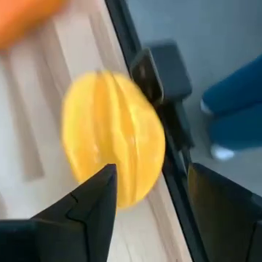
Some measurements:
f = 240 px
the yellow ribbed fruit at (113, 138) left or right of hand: Left.
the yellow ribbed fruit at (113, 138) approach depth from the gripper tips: 4.9 centimeters.
